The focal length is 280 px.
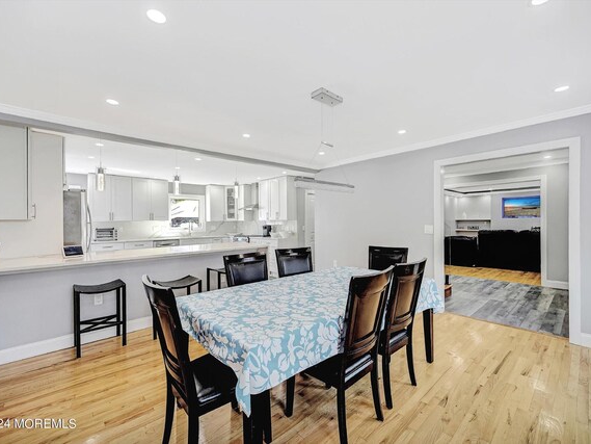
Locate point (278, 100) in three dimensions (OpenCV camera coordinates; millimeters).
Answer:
(-155, -1165, 2712)

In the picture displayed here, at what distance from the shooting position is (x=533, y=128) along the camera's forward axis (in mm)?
3137

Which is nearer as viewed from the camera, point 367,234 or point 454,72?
point 454,72

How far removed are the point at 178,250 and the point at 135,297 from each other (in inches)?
29.1

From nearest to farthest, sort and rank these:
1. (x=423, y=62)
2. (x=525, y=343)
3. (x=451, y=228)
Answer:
(x=423, y=62) < (x=525, y=343) < (x=451, y=228)

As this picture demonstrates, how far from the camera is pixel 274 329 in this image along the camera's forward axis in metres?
1.48

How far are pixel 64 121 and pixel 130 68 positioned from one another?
1553mm

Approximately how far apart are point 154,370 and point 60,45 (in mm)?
2553

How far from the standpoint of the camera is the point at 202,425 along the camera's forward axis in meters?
1.84

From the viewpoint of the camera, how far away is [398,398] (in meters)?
2.06

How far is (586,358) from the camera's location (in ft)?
8.45

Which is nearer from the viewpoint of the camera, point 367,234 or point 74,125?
point 74,125

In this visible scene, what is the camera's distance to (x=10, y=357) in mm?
2703

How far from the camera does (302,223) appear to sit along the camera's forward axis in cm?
716

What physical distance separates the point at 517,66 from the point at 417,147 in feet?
6.93

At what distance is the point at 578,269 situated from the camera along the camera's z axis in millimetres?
2853

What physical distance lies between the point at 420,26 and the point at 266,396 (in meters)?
2.24

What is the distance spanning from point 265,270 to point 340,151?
2.74 meters

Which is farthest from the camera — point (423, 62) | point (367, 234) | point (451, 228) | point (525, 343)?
point (451, 228)

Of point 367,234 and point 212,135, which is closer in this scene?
point 212,135

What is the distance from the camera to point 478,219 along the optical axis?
8.49m

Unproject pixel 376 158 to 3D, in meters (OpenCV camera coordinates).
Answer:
(1.40, -1.08, 4.79)

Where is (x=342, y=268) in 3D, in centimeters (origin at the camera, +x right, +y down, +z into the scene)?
(53, 53, 314)
